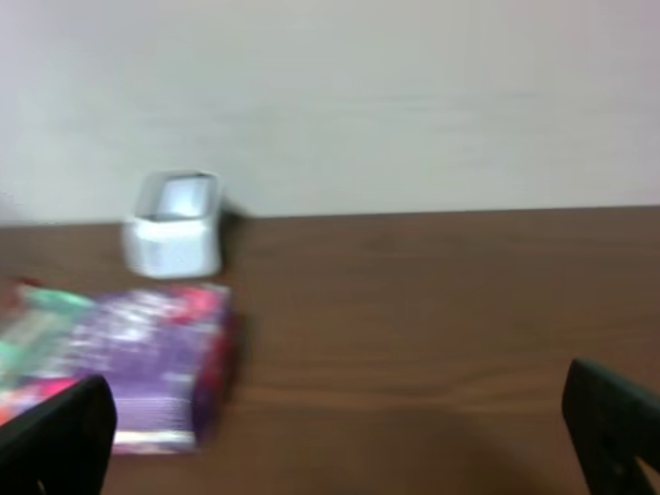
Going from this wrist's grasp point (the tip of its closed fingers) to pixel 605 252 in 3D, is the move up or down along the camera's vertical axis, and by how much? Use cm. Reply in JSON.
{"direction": "up", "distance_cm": 2.9}

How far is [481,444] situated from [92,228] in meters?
0.591

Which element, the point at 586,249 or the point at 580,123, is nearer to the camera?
the point at 586,249

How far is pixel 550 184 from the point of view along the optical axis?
1.930ft

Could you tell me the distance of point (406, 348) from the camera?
1.231ft

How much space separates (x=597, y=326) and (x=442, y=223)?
239 millimetres

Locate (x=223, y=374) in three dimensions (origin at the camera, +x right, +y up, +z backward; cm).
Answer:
(-8.1, -9.6, -33.8)

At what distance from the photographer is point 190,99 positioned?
0.570m

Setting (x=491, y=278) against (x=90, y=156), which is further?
(x=90, y=156)

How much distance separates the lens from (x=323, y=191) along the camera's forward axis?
0.616 metres

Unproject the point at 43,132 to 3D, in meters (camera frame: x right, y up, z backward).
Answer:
(-0.394, 0.158, -0.606)

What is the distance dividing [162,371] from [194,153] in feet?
1.259

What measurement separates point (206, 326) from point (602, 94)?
1.726ft

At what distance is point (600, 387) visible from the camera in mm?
83

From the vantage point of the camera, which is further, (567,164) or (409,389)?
(567,164)

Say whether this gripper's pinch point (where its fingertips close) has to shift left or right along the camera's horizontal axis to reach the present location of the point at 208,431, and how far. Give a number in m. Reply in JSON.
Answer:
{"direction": "left", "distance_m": 0.084}

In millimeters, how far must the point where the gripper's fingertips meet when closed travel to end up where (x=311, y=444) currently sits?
225

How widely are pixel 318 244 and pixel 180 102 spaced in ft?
0.839

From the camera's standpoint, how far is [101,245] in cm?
59.7

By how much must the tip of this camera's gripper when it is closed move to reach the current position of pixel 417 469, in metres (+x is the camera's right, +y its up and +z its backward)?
(0.055, -0.103, -0.181)

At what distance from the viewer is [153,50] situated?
0.546 meters

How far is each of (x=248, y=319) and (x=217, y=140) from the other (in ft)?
0.912

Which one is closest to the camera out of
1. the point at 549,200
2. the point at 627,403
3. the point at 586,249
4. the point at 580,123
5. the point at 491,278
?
the point at 627,403

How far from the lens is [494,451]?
0.284 m

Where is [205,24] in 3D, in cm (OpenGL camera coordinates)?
(-14.9, 26.7, -52.8)

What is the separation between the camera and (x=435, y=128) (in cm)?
56.5

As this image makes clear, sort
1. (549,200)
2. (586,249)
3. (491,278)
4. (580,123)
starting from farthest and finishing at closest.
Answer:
(549,200) → (580,123) → (586,249) → (491,278)
